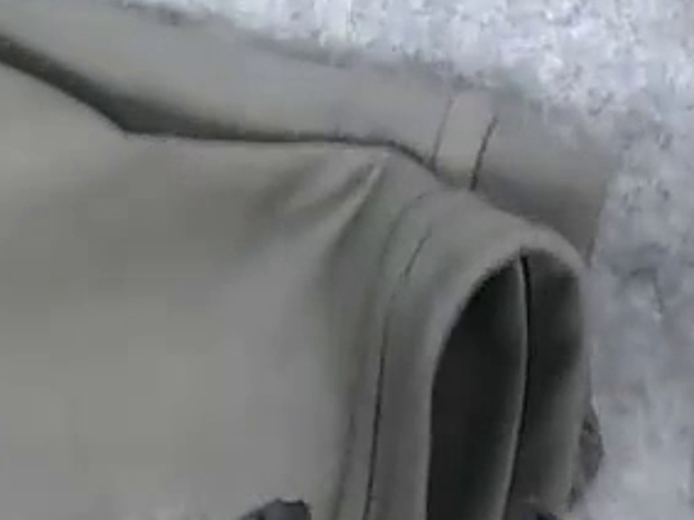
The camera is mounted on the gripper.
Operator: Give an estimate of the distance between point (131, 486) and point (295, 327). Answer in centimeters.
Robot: Just about 3.5 cm.
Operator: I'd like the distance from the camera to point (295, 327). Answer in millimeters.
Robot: Approximately 168 mm.
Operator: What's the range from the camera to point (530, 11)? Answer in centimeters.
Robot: About 19.0 cm.
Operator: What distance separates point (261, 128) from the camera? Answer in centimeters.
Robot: I'd estimate 17.5 cm.
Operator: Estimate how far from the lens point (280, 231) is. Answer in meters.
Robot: 0.169 m from the camera.
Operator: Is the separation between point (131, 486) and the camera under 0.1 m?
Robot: No
